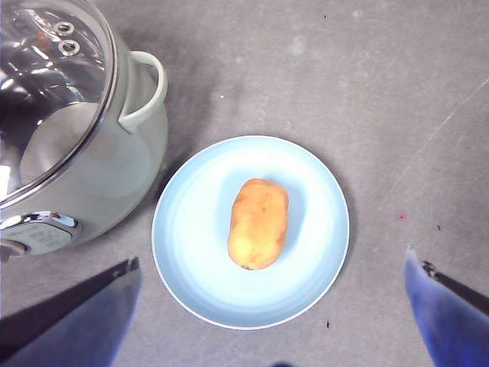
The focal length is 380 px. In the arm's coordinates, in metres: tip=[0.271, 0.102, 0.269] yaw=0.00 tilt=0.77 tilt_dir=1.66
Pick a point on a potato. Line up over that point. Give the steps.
Potato: at (258, 222)
Spot straight below the gripper: (294, 321)
Error right in the picture ≈ -0.031 m
Error up in the picture ≈ 0.082 m
Picture right, in the arm's axes = (cos(yaw), sin(yaw)) = (cos(0.00), sin(0.00)) = (1.000, 0.000)
Picture up, in the arm's axes = (-sin(yaw), cos(yaw)) = (0.000, 1.000)
Move = error right * picture right + error up * picture up = -0.031 * (1.000, 0.000) + 0.082 * (0.000, 1.000) = (-0.031, 0.082) m
Goal = tip + move = (0.271, 0.102) + (-0.031, 0.082) = (0.240, 0.184) m
Distance to move = sqrt((-0.031)^2 + 0.082^2) = 0.088 m
Lined up before the move (within 0.02 m)? 0.088 >= 0.02, so no
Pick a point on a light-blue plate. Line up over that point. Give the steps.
Light-blue plate: at (194, 218)
Spot straight below the gripper: (294, 321)
Error right in the picture ≈ -0.108 m
Error up in the picture ≈ 0.104 m
Picture right, in the arm's axes = (cos(yaw), sin(yaw)) = (cos(0.00), sin(0.00)) = (1.000, 0.000)
Picture up, in the arm's axes = (-sin(yaw), cos(yaw)) = (0.000, 1.000)
Move = error right * picture right + error up * picture up = -0.108 * (1.000, 0.000) + 0.104 * (0.000, 1.000) = (-0.108, 0.104) m
Goal = tip + move = (0.271, 0.102) + (-0.108, 0.104) = (0.163, 0.206) m
Distance to move = sqrt((-0.108)^2 + 0.104^2) = 0.150 m
Lined up before the move (within 0.02 m)? 0.150 >= 0.02, so no
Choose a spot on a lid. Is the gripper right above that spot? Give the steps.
Lid: at (56, 50)
Spot straight below the gripper: (294, 321)
Error right in the picture ≈ -0.249 m
Error up in the picture ≈ 0.265 m
Picture right, in the arm's axes = (cos(yaw), sin(yaw)) = (cos(0.00), sin(0.00)) = (1.000, 0.000)
Picture up, in the arm's axes = (-sin(yaw), cos(yaw)) = (0.000, 1.000)
Move = error right * picture right + error up * picture up = -0.249 * (1.000, 0.000) + 0.265 * (0.000, 1.000) = (-0.249, 0.265) m
Goal = tip + move = (0.271, 0.102) + (-0.249, 0.265) = (0.022, 0.367) m
Distance to move = sqrt((-0.249)^2 + 0.265^2) = 0.364 m
Lined up (within 0.02 m)? 0.364 >= 0.02, so no
